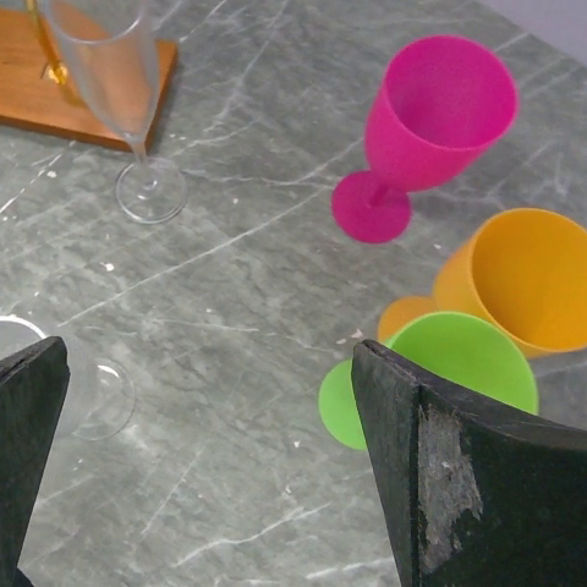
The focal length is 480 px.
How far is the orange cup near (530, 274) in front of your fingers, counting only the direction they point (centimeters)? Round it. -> 12 cm.
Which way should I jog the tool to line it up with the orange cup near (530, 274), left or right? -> Right.
